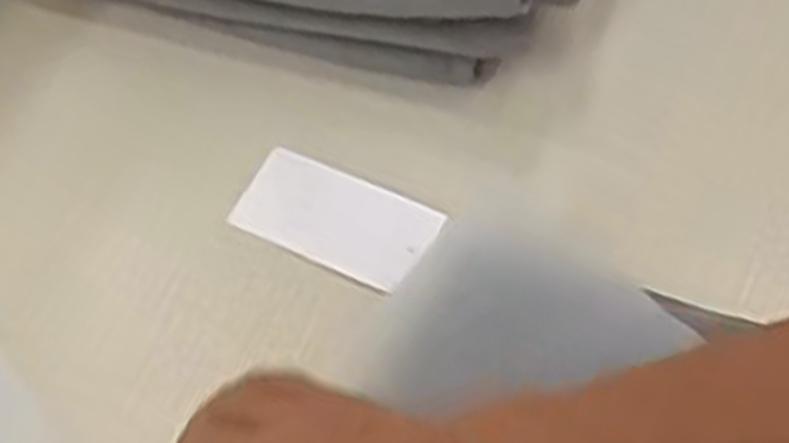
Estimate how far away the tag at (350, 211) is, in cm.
67.6
